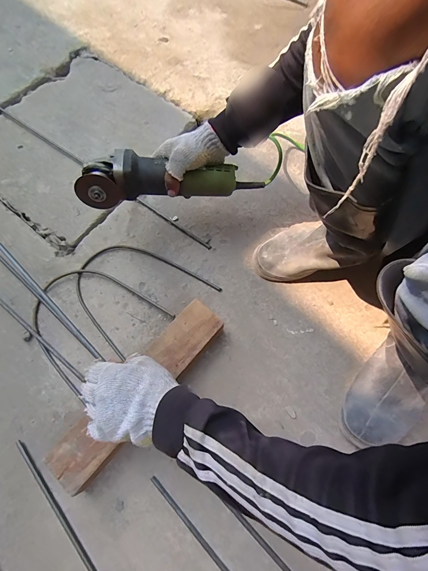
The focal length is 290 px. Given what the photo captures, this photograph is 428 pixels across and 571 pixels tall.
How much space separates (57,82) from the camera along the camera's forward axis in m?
0.941

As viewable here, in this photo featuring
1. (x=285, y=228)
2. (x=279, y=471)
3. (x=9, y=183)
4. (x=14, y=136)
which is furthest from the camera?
(x=14, y=136)

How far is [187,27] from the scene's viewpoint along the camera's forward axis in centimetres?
103.2

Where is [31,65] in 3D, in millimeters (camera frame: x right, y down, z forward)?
(-605, -728, 955)

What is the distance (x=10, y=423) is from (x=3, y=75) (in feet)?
3.448

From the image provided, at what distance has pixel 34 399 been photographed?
51.7cm

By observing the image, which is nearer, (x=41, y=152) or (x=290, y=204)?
(x=290, y=204)

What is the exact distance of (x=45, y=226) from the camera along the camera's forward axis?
68.9cm

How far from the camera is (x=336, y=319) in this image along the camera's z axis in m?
0.572

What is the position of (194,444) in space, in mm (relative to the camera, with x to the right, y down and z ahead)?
(-18, 147, 264)

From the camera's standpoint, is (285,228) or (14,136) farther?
(14,136)

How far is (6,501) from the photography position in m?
0.460

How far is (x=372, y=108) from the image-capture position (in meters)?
0.232

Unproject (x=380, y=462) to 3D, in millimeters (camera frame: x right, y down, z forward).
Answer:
(117, 125, 204)

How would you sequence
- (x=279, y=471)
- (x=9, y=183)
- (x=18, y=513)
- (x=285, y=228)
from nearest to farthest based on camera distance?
1. (x=279, y=471)
2. (x=18, y=513)
3. (x=285, y=228)
4. (x=9, y=183)

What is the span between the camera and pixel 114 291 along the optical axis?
603 millimetres

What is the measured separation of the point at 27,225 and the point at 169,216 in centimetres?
34.7

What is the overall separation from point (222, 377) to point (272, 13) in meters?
1.246

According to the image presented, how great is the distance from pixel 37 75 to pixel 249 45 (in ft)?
2.302

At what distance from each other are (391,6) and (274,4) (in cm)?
121.2

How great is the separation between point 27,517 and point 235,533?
333 millimetres

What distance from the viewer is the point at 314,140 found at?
330 millimetres

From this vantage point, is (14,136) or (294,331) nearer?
(294,331)
